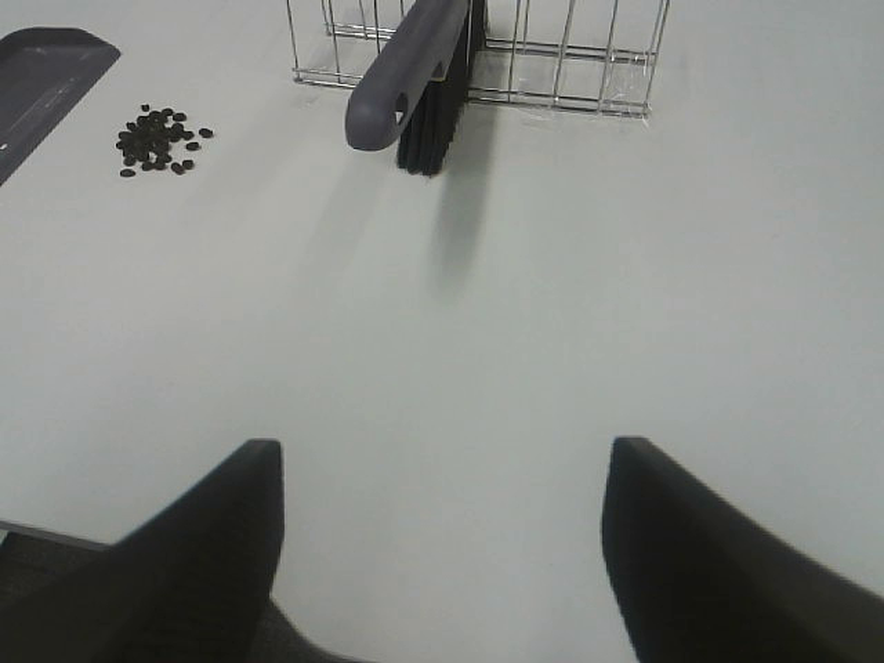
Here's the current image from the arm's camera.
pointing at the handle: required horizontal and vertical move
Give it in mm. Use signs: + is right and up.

[-8, 65]

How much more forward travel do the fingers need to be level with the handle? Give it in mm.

311

